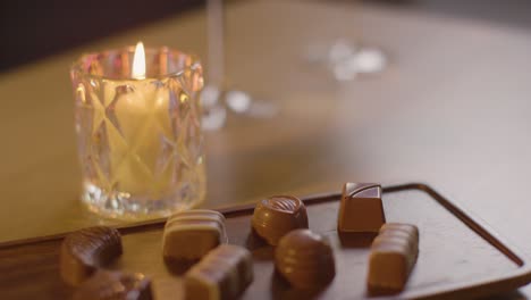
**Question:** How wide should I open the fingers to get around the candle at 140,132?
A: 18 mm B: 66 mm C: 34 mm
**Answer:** B

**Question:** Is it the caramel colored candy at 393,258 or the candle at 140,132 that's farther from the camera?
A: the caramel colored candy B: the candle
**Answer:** B

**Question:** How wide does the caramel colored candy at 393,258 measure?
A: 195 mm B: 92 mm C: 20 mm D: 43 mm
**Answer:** C

